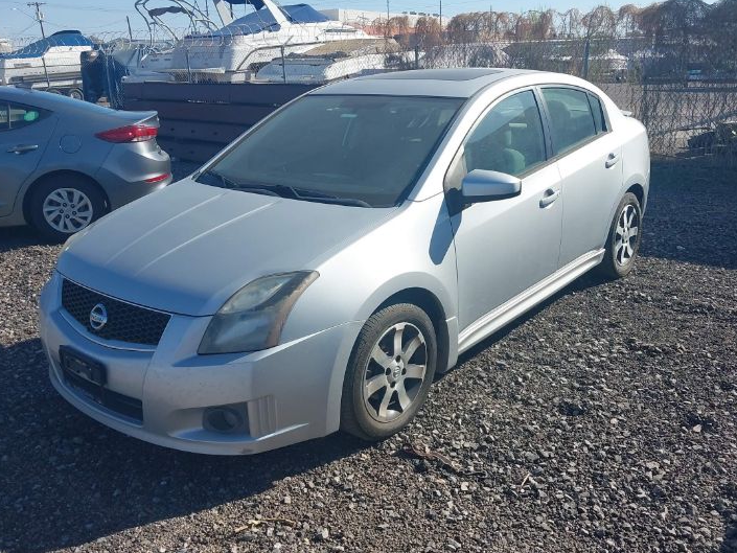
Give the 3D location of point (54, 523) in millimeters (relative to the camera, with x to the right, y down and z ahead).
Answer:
(-1332, 1048, 3081)

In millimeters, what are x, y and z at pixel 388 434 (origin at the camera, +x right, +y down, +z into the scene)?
(99, 783, 3559)

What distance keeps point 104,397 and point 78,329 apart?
0.36m

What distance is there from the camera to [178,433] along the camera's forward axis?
3.16 m

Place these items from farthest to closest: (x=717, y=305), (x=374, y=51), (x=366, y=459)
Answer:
(x=374, y=51), (x=717, y=305), (x=366, y=459)

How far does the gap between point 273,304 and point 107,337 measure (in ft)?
2.66

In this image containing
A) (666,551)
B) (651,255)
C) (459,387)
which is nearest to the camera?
(666,551)

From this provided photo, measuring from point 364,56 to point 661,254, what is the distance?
11189 millimetres

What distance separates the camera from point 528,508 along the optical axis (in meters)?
3.11

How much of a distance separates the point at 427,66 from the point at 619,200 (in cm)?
919

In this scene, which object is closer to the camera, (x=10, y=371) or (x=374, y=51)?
(x=10, y=371)

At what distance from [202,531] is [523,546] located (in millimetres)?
1330

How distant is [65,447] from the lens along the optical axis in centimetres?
359

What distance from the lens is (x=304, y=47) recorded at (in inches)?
843

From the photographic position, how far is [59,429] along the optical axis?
376 centimetres

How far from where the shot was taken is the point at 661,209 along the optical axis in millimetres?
8261

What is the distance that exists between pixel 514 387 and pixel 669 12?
8172 millimetres

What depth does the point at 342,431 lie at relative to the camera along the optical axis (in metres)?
3.58

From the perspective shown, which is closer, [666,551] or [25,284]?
[666,551]

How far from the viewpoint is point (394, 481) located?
334 centimetres

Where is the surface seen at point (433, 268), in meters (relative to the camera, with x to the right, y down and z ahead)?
(0.33, -0.04, 3.63)

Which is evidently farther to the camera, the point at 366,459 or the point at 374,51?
the point at 374,51

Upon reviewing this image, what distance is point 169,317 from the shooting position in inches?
123
